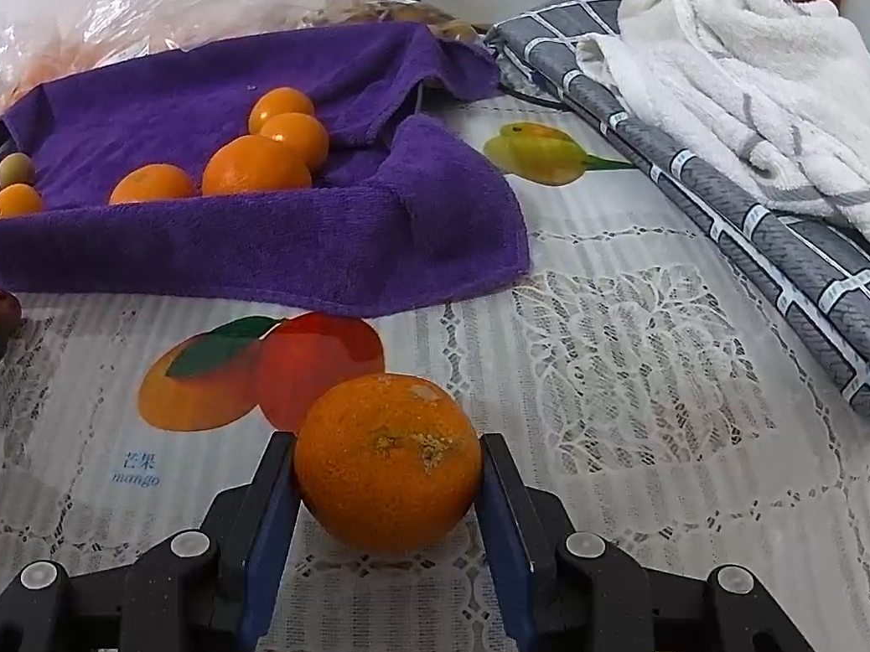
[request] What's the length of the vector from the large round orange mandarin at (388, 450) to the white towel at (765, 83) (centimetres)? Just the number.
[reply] 21.4
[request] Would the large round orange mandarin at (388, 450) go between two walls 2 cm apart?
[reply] No.
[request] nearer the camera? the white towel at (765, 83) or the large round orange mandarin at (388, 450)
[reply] large round orange mandarin
